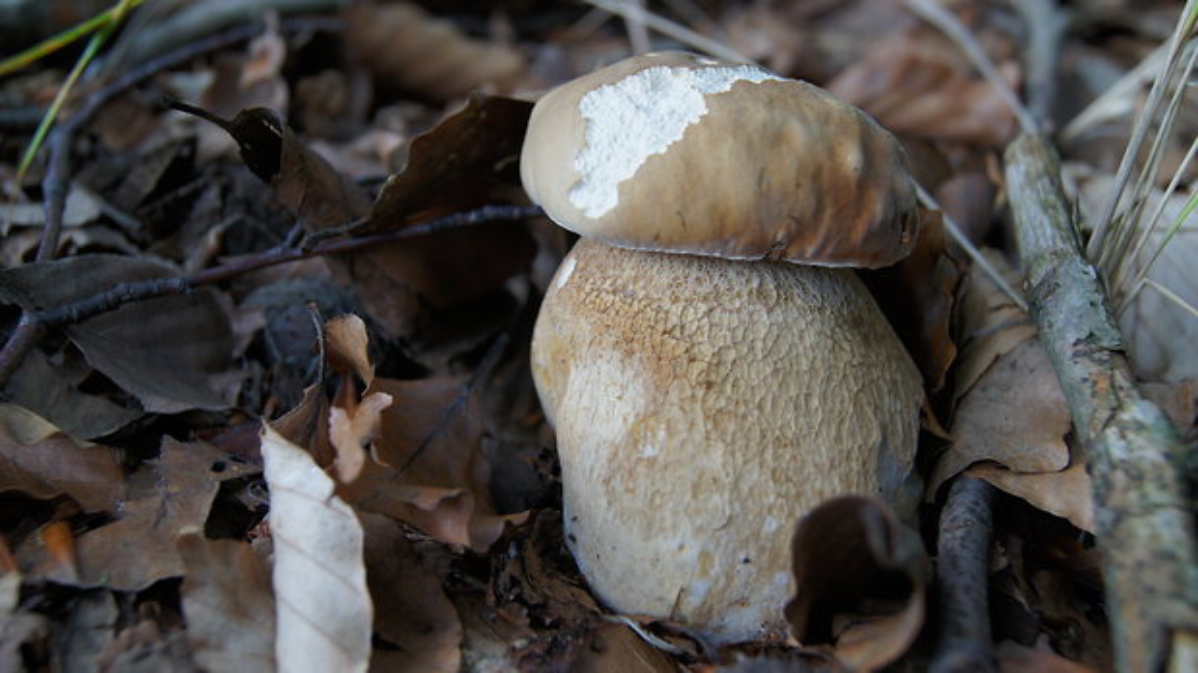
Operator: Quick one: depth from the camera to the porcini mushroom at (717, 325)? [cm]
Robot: 20.3 cm.
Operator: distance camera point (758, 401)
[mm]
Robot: 201 mm.
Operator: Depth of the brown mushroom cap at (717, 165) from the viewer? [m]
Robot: 0.180 m.
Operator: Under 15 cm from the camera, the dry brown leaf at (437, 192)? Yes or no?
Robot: No.
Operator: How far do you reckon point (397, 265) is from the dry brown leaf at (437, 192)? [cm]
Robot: 2.0 cm.
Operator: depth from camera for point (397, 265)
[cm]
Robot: 25.3 cm.
